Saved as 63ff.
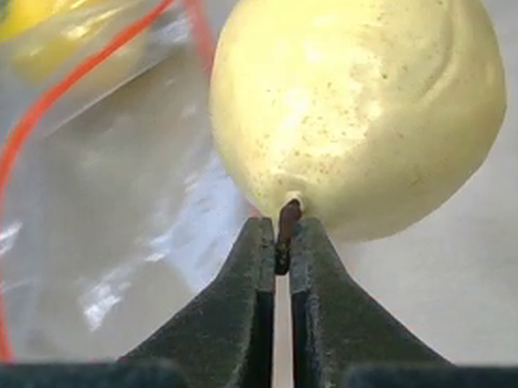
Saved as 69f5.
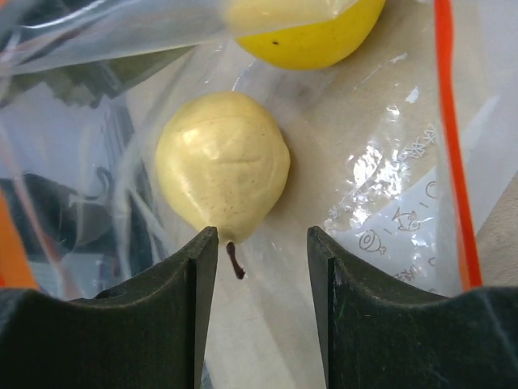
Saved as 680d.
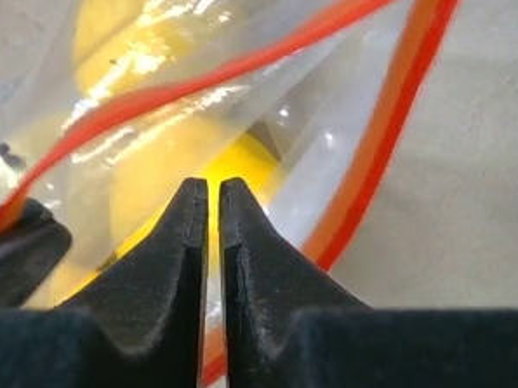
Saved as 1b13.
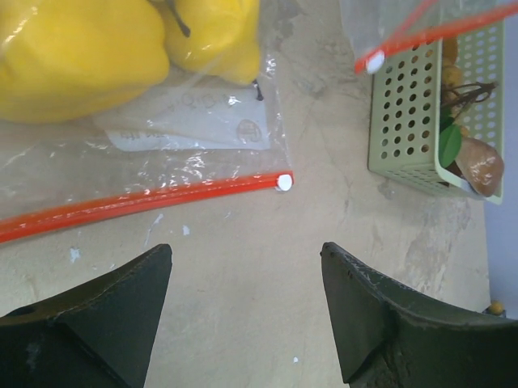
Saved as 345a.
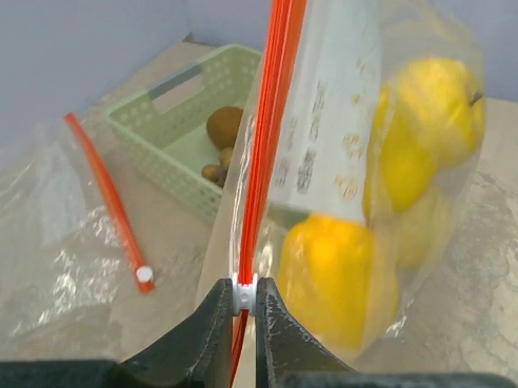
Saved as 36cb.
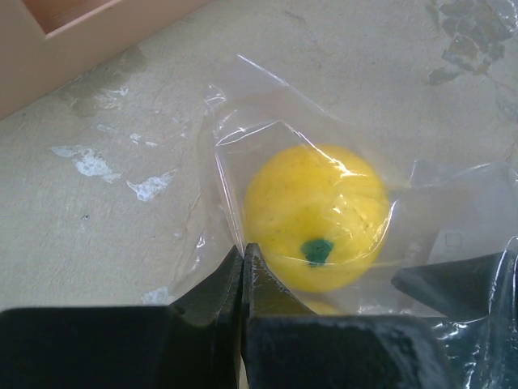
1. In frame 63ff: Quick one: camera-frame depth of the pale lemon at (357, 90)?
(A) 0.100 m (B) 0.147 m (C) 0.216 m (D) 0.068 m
(B)
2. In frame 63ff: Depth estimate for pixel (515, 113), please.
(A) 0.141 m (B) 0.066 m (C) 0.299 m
(C)
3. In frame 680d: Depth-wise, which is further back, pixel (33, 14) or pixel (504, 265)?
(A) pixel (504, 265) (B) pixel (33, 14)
(B)
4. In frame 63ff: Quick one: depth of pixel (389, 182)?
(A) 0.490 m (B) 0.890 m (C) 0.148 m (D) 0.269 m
(C)
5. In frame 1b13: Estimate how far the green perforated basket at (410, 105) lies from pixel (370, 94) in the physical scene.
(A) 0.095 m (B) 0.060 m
(B)
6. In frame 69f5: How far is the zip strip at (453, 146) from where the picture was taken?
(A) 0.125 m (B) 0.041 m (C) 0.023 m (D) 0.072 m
(A)
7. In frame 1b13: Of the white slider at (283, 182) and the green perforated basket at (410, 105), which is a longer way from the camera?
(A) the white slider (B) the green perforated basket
(B)
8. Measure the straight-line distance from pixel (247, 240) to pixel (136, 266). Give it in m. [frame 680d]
0.019 m.
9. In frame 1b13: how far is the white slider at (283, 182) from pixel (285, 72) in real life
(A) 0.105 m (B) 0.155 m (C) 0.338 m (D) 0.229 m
(A)
